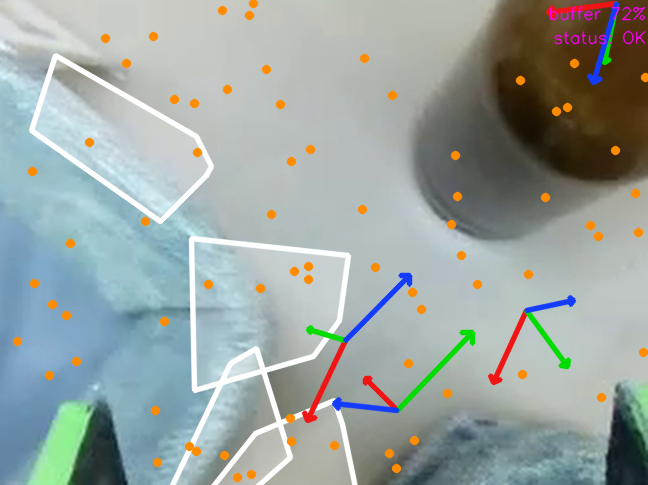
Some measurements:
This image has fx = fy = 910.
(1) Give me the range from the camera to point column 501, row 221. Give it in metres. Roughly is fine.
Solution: 0.26
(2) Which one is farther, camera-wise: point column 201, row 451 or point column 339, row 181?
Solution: point column 339, row 181
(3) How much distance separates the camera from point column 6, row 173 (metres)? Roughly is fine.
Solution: 0.26
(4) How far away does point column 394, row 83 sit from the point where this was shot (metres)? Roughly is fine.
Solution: 0.30
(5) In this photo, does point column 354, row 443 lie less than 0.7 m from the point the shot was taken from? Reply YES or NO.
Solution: YES
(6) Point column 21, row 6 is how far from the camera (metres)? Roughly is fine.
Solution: 0.29
